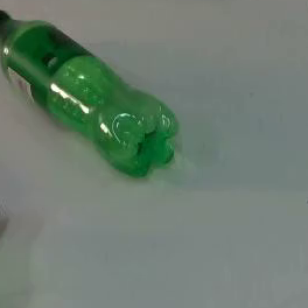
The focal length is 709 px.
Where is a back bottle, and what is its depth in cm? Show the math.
Pixel: (76, 90)
Edge pixels: (54, 117), (96, 57)
Size in pixels = sqrt((96 - 54)**2 + (117 - 57)**2) = 73 px
True size ~ 5.8 cm
Depth = focal length * true size / size in pixels = 709 * 5.8 / 73 = 56.3 cm
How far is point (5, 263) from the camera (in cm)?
50.3
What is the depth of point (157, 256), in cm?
50.3
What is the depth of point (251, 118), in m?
0.596
